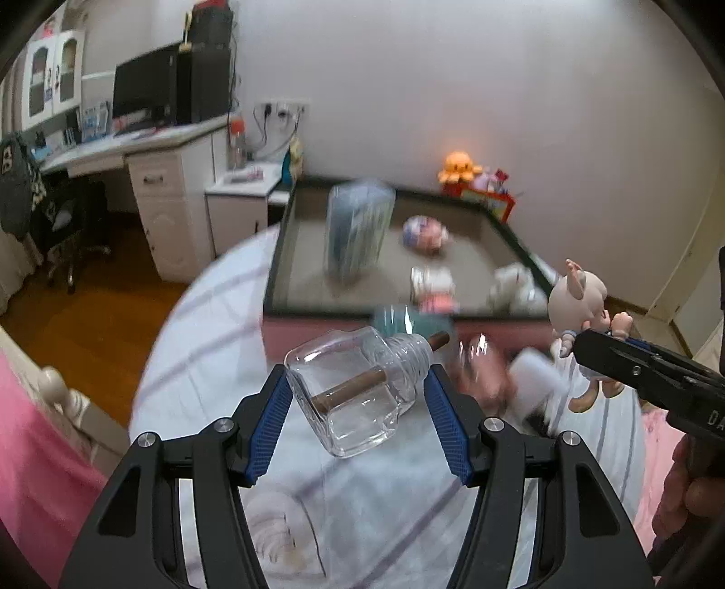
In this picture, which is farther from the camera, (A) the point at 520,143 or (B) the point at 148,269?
(B) the point at 148,269

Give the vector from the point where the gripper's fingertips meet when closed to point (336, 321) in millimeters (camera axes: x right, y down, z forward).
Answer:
(-12, -20, 54)

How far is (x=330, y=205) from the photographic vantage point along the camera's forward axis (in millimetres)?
232

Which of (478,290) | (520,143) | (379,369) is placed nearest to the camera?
(379,369)

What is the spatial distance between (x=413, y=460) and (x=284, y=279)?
0.640 feet

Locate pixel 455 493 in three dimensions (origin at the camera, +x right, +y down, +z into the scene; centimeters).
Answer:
(6.7, 13.1, 14.5)

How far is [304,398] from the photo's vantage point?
0.354 ft

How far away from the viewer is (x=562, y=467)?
0.161ft

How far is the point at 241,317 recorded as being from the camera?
0.229 meters

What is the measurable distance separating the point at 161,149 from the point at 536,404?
1.227 metres

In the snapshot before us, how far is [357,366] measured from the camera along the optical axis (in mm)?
117

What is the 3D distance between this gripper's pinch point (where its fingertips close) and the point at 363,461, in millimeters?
76

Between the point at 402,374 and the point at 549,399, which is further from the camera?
the point at 549,399

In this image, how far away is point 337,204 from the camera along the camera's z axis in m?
0.228

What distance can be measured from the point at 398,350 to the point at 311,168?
4.619ft

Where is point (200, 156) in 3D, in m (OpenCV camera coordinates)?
(-0.639, -0.580, 0.913)

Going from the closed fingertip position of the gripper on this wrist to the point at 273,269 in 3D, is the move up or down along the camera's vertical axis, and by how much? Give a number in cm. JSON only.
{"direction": "up", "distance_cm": 5.6}

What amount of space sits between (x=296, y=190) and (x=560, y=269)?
1969 millimetres

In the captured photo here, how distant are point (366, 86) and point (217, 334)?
4.279ft

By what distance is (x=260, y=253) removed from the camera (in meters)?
0.300

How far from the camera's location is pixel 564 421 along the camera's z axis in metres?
0.188

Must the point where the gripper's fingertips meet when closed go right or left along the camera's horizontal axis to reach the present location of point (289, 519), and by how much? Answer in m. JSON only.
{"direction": "left", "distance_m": 0.038}

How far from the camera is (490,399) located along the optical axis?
0.190 m

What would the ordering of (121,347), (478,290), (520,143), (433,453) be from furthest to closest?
(520,143)
(121,347)
(478,290)
(433,453)

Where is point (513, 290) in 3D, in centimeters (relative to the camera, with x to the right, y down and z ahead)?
(16.1, -0.8, 25.3)

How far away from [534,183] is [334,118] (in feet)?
3.701

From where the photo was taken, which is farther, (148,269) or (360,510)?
(148,269)
